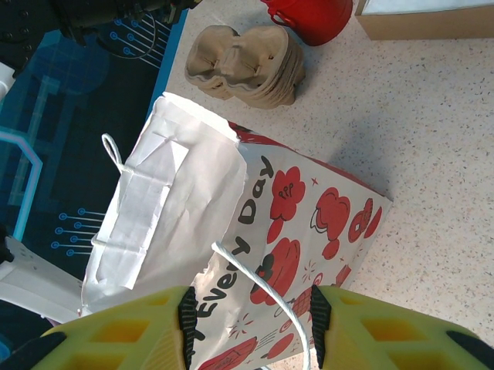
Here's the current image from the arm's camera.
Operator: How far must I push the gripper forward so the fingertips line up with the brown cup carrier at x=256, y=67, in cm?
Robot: About 44.8 cm.
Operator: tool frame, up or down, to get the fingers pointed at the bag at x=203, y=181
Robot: You'd move down.
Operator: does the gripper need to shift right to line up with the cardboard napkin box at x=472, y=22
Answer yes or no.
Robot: yes
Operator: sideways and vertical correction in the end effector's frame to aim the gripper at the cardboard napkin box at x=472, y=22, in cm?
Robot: Shift 23.1 cm right and 8.9 cm up.
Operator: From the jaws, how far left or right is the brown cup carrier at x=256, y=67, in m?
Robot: 0.010 m right, more or less.
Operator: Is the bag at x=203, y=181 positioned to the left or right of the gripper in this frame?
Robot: Easy: left.
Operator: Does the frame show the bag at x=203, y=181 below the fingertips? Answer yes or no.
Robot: No.
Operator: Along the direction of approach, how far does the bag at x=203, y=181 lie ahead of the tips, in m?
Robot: About 0.214 m, forward only.
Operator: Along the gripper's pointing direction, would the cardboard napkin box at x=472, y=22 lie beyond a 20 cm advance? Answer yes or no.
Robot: yes
